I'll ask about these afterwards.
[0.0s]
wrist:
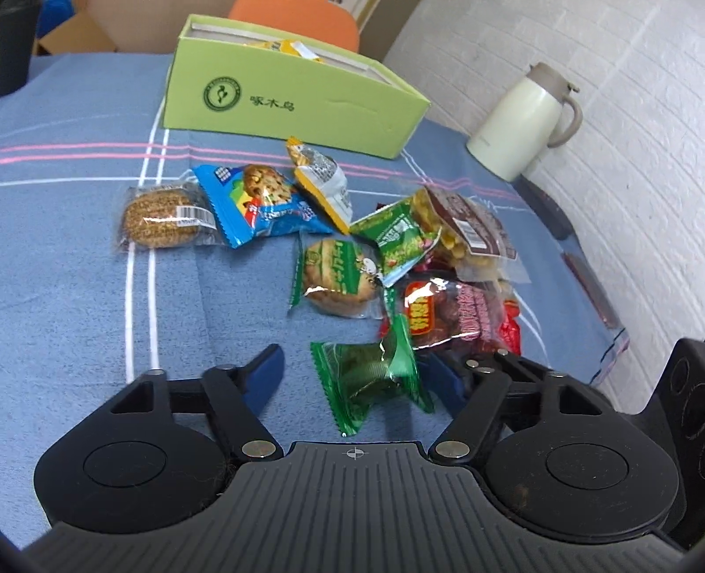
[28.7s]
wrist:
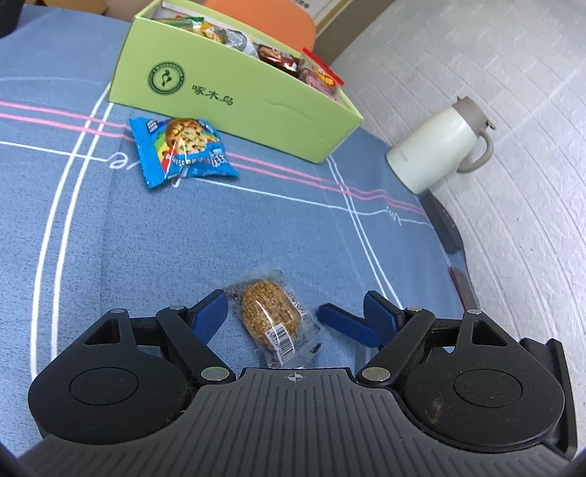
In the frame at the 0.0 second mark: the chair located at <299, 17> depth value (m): 0.594
